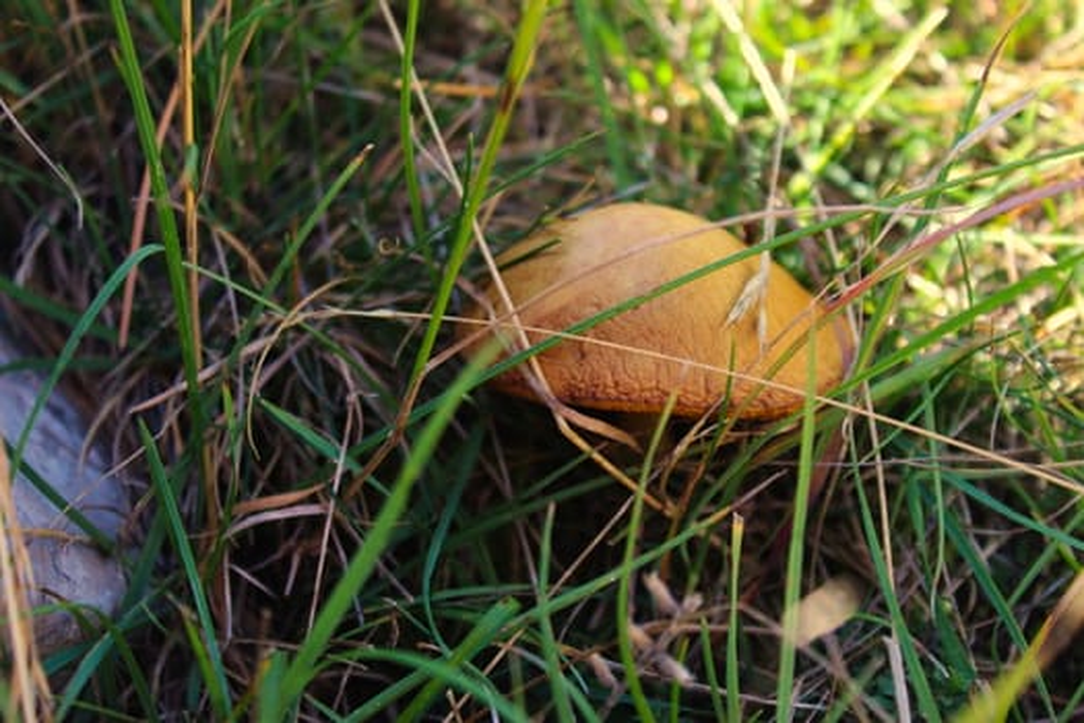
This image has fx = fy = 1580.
In the depth comparison of the point at (x=248, y=226) and the brown mushroom cap at (x=661, y=323), the closer one is the brown mushroom cap at (x=661, y=323).
Looking through the camera, the point at (x=496, y=465) is about 0.38 m away.
The point at (x=494, y=474) sits 0.37 m from the camera.
The point at (x=302, y=577) has a depth from the camera of 0.37 m.
The brown mushroom cap at (x=661, y=323) and the point at (x=248, y=226) are 0.12 m apart.
A string stretched from the point at (x=302, y=577) to the point at (x=496, y=465) would measure 0.05 m.
